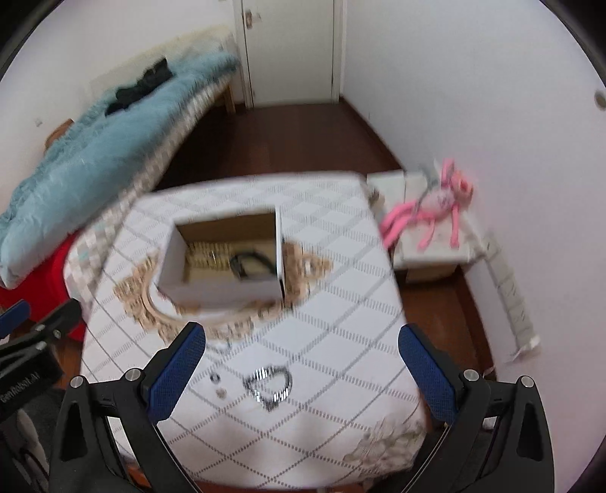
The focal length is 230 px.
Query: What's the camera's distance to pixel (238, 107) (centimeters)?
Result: 188.7 cm
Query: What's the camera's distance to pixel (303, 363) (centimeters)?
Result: 28.3 cm
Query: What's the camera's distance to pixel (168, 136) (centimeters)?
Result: 70.0 cm
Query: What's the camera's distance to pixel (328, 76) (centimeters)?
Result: 170.3 cm
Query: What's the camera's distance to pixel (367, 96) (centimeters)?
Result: 133.9 cm
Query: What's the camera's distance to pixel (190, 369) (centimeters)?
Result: 8.5 cm
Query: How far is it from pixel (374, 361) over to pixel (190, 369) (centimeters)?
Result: 25.9 cm
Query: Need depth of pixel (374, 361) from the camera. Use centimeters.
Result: 27.9 cm
